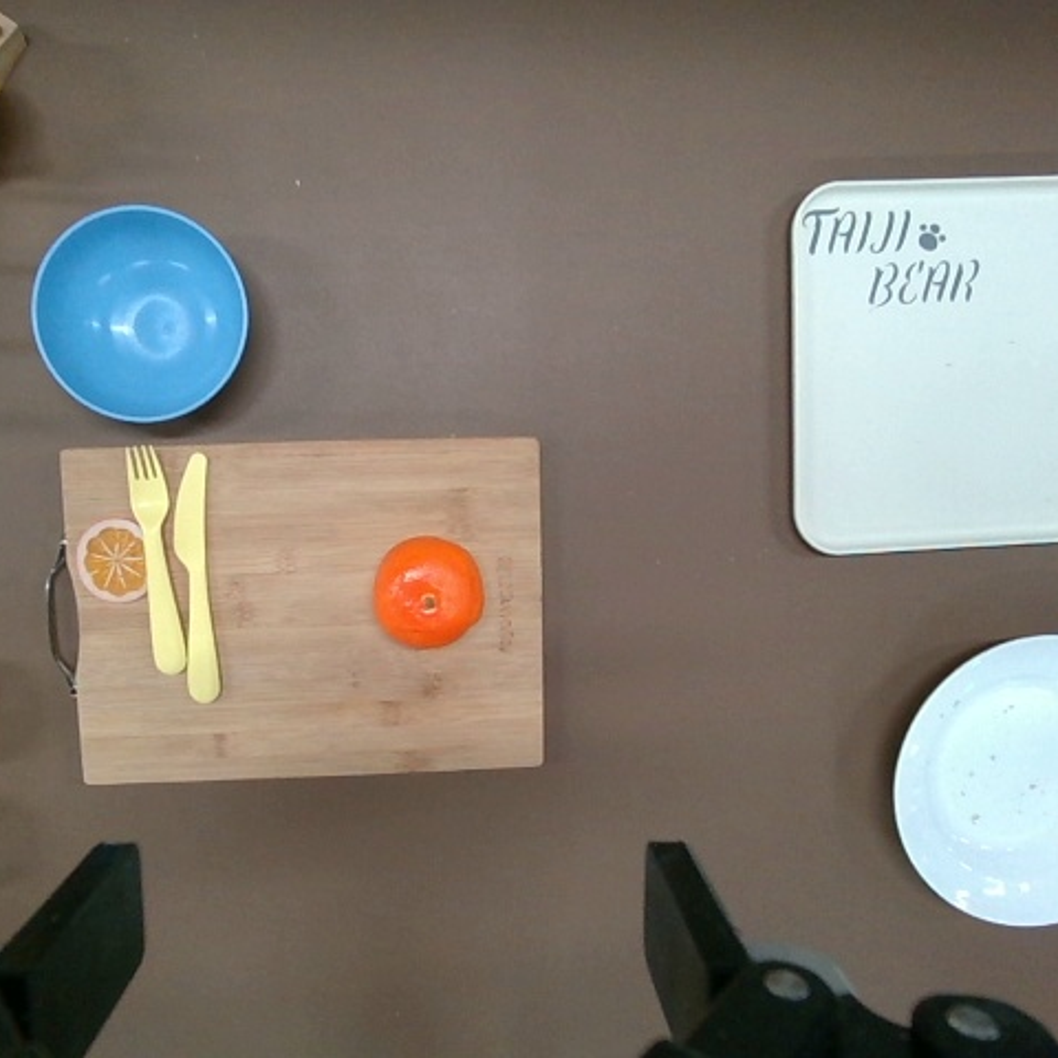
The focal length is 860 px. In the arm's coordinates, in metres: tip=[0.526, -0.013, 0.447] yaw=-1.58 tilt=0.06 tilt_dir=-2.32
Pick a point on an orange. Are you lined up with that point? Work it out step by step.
Orange: at (430, 596)
Spot straight below the gripper: (408, 558)
Offset right in the image: about 0.013 m
Offset up in the image: about -0.024 m
Image right, in the arm's axes = (cos(yaw), sin(yaw)) = (cos(-1.58), sin(-1.58)) = (-0.009, -1.000)
Image up, in the arm's axes = (-sin(yaw), cos(yaw)) = (1.000, -0.009)
Move = offset right * image right + offset up * image up = 0.013 * (-0.009, -1.000) + (-0.024) * (1.000, -0.009) = (-0.024, -0.013) m
Target = tip + move = (0.526, -0.013) + (-0.024, -0.013) = (0.502, -0.026) m
Length of the move = sqrt((-0.024)^2 + (-0.013)^2) = 0.027 m
Lined up (within 0.02 m)? 0.027 >= 0.02, so no
